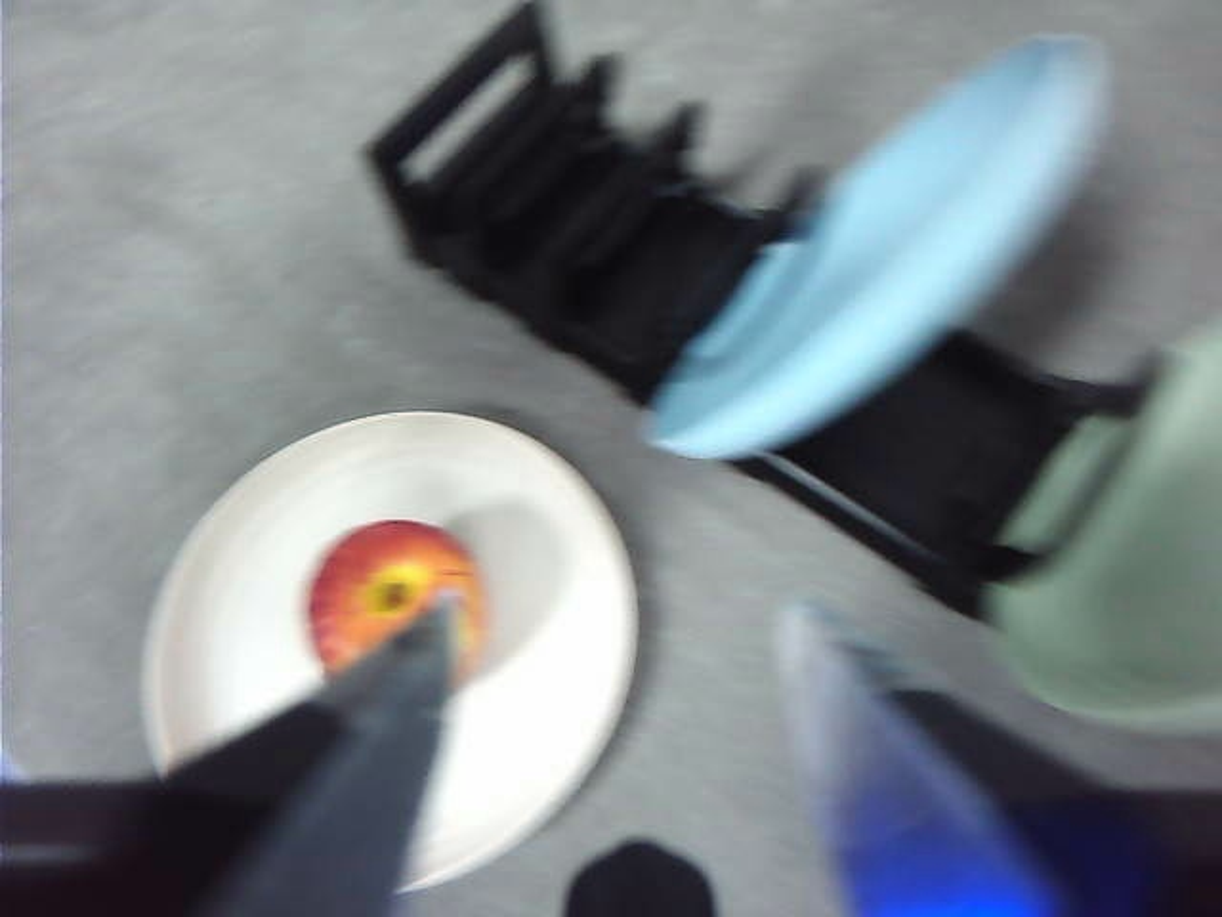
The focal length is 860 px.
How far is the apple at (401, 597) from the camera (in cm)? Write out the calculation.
Physical size ≈ 6.4 cm
Endpoints: (310, 595), (484, 600)
Size in pixels = √((484 − 310)² + (600 − 595)²) = 174 px
Distance from the camera = focal length × physical size ÷ size in pixels = 860 × 6.4 ÷ 174 = 31.6 cm
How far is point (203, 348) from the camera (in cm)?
45.0
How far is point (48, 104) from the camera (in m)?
0.522
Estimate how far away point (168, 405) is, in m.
0.438
